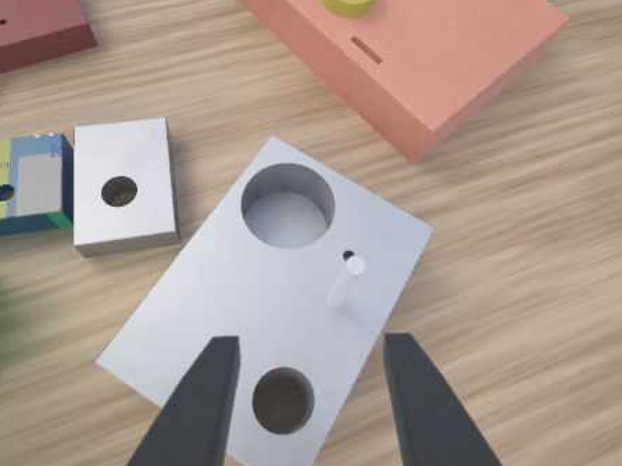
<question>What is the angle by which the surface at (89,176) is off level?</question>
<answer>0°</answer>
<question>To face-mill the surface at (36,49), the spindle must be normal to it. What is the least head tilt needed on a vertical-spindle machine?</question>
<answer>90°</answer>
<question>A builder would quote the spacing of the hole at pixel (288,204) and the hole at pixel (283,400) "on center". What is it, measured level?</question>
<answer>0.084 metres</answer>
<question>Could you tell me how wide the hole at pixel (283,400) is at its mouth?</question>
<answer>0.024 metres</answer>
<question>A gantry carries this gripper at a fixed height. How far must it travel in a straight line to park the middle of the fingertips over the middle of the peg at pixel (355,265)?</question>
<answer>0.033 metres</answer>
